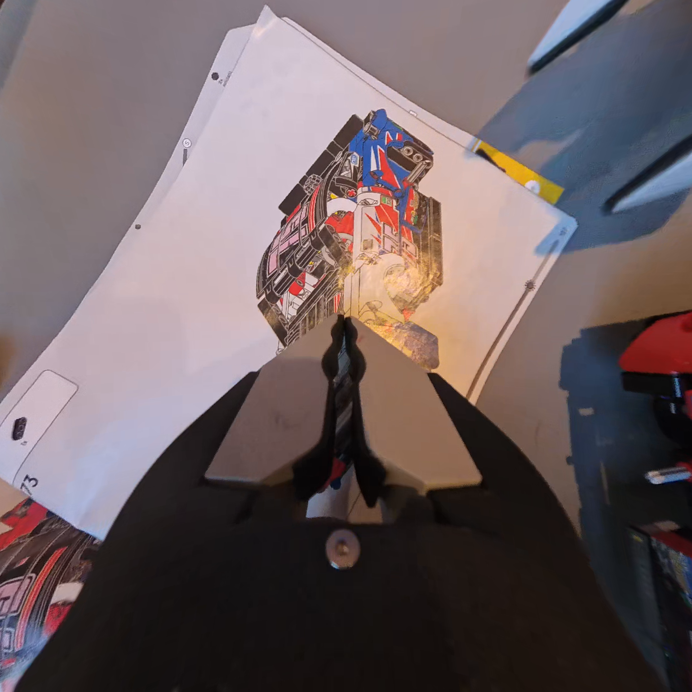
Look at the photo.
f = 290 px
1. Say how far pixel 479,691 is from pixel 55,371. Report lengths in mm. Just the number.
184
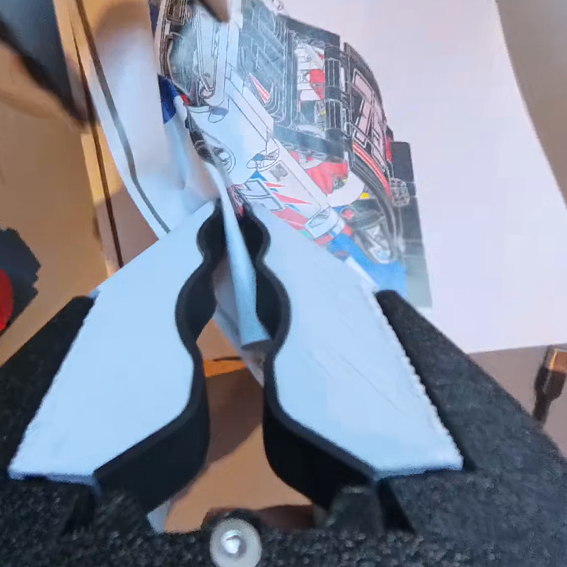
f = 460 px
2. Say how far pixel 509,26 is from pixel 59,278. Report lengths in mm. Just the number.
273
